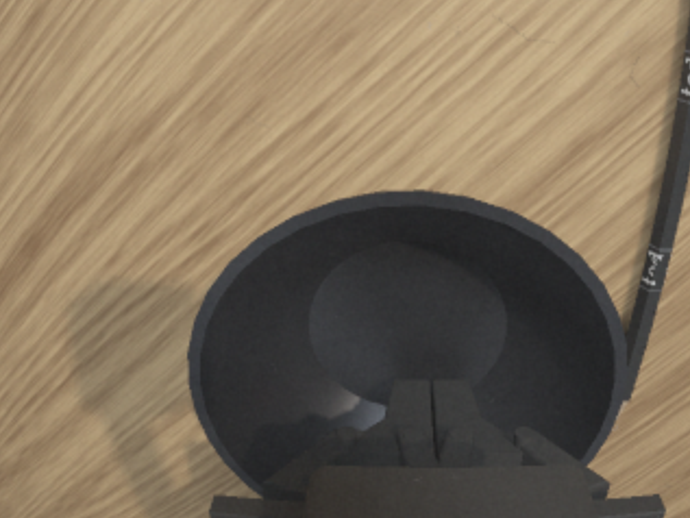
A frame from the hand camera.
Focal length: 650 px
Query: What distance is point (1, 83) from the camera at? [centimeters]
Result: 15.7cm
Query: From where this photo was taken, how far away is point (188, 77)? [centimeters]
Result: 15.2cm
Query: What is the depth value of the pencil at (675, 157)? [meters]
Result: 0.144m
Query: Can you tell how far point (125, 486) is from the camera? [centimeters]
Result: 21.9cm
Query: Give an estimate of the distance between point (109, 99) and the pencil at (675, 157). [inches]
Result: 5.6in
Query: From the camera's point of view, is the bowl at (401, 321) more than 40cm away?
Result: no
